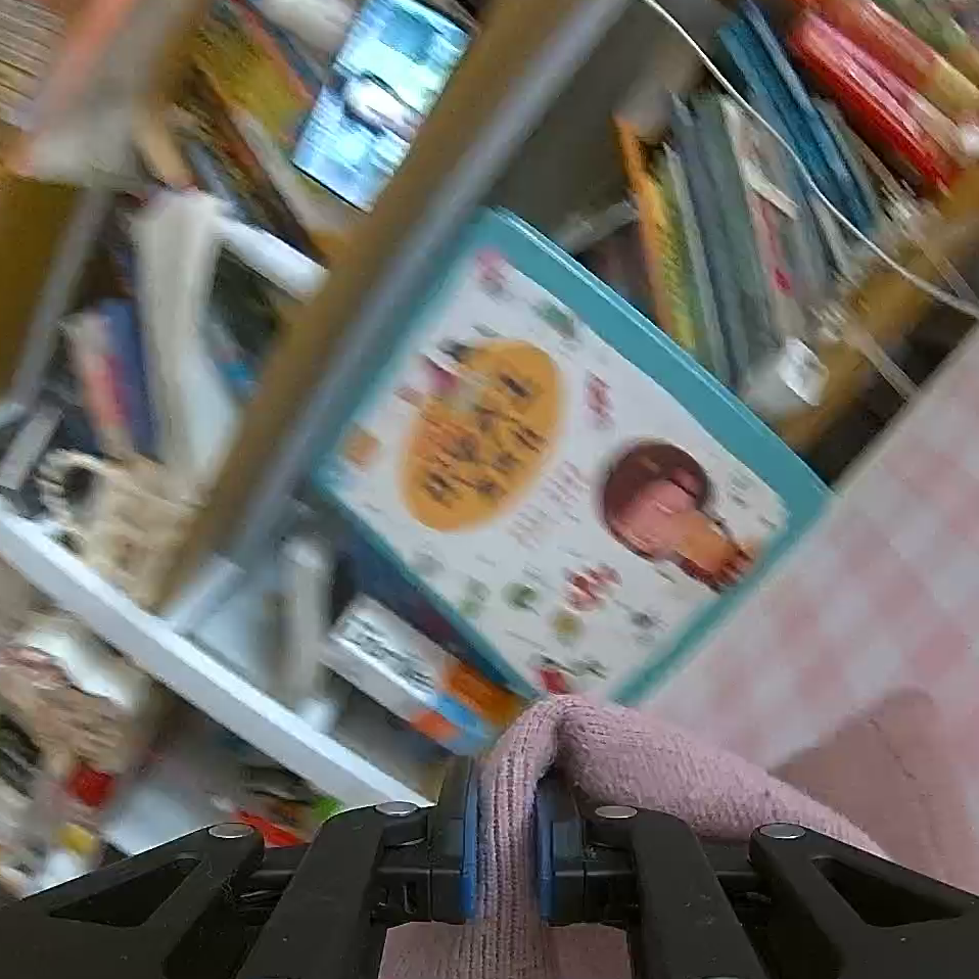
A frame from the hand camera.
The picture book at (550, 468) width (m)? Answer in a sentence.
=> Width-wise, the picture book at (550, 468) comes in at 0.282 metres.
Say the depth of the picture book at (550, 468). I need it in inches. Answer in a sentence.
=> From the lens, the picture book at (550, 468) is about 19.1 inches away.
